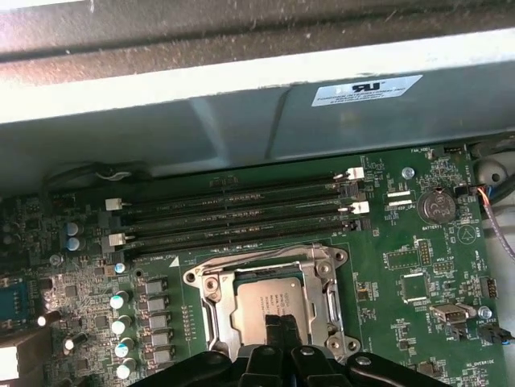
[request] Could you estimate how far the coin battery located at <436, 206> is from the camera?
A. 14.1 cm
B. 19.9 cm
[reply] B. 19.9 cm
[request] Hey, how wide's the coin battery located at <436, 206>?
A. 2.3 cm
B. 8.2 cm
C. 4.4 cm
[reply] A. 2.3 cm
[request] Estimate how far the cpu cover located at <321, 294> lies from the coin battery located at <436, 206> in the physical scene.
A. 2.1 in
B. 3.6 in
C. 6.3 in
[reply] B. 3.6 in
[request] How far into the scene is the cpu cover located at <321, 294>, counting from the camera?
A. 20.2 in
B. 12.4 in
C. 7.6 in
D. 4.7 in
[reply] C. 7.6 in
